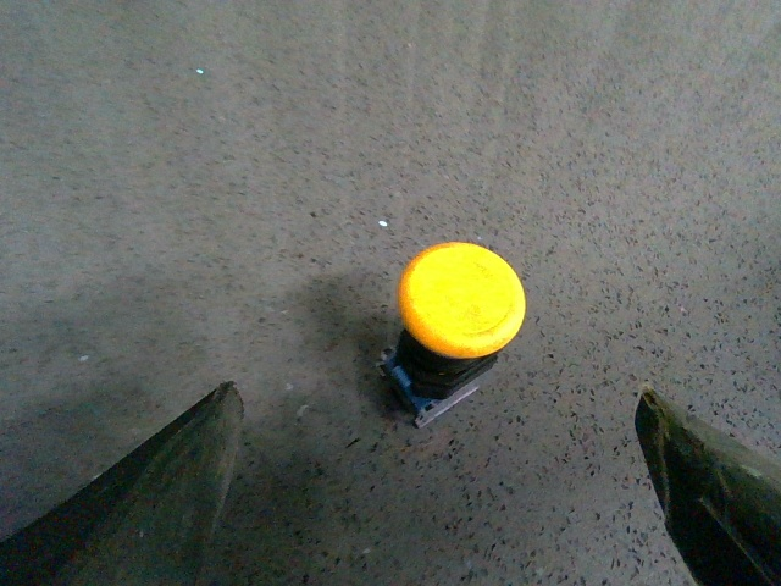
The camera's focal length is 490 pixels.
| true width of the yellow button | 1.4 in |
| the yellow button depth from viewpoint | 5.2 in |
